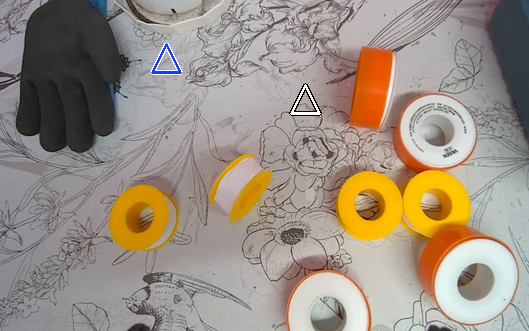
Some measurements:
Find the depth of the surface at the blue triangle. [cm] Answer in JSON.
{"answer_cm": 37.1}
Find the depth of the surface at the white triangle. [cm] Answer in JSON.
{"answer_cm": 33.1}
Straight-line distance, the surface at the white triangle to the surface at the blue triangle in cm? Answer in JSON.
{"answer_cm": 17.0}
